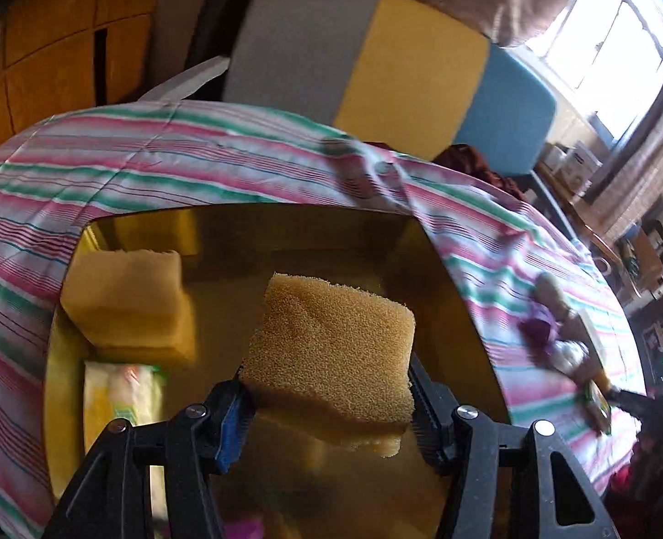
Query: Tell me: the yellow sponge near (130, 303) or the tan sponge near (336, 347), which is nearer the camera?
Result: tan sponge
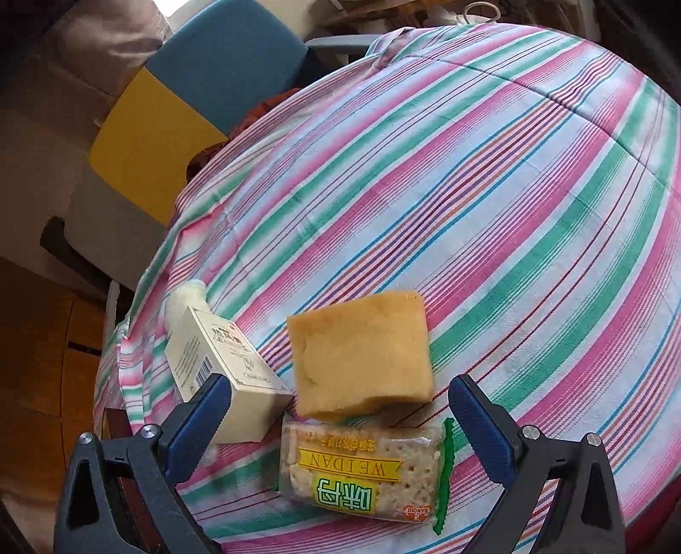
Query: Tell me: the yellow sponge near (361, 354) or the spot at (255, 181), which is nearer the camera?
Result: yellow sponge near (361, 354)
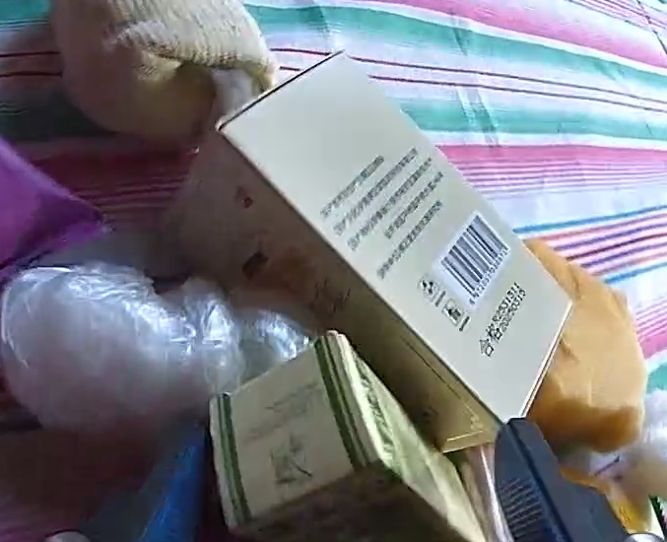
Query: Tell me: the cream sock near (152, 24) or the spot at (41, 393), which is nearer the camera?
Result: spot at (41, 393)
